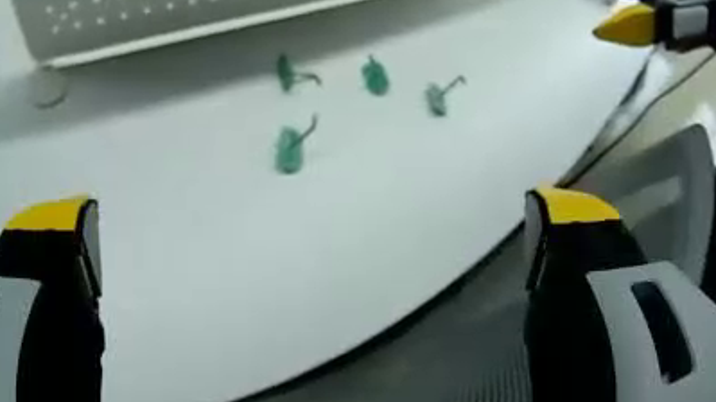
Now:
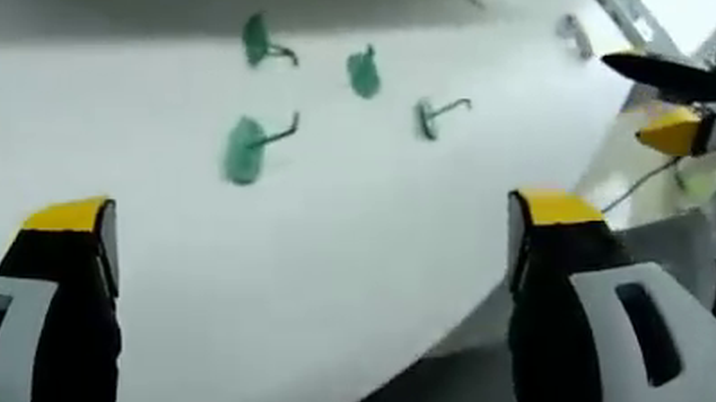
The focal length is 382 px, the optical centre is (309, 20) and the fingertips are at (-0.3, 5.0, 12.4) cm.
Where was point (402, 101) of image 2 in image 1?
[413, 89]
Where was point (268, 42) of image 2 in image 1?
[293, 72]
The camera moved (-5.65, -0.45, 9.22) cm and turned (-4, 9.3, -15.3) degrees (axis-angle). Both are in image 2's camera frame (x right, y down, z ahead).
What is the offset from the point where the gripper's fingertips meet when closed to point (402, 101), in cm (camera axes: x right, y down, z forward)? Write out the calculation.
Match in image 1: (413, 89)
Lens distortion: small
Without the rotation = (413, 89) rotated by (4, -9.3, 15.3) degrees = (331, 76)
Disparity in x = 331 - 402 = -71 px
Pixels from centre = 331 - 309 = 22 px
Depth = (focal length · move right - pixels from centre · move ahead) / disparity = (382 · (-5.65) - 22 · 9.22) / (-71) = (-2158.3 - 202.84) / (-71) = -2361.14 / (-71) = 33.3 cm
Right of the camera ≈ 8.5 cm
Down from the camera ≈ 7.3 cm
From the fingertips = (right, down, depth) - fingertips = (8.5, 7.3, 33.3) - (-0.3, 5.0, 12.4) = (8.8, 2.3, 20.9) cm
Between the fingers? no
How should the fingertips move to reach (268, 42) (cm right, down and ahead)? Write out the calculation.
Match in image 1: (293, 72)
Lens distortion: small
Without the rotation = (293, 72) rotated by (4, -9.3, 15.3) degrees = (221, 32)
Disparity in x = 221 - 268 = -47 px
Pixels from centre = 221 - 309 = -88 px
Depth = (focal length · move right - pixels from centre · move ahead) / disparity = (382 · (-5.65) - (-88) · 9.22) / (-47) = (-2158.3 - (-811.36)) / (-47) = -1346.94 / (-47) = 28.7 cm
Right of the camera = (x - centre x) · depth / focal length = (268 - 309) · 28.7 / 382 = -3.1 cm
Down from the camera = (y - centre y) · depth / focal length = (42 - 20) · 28.7 / 382 = 1.7 cm
From the fingertips = (right, down, depth) - fingertips = (-3.1, 1.7, 28.7) - (-0.3, 5.0, 12.4) = (-2.8, -3.3, 16.3) cm
Between the fingers? no
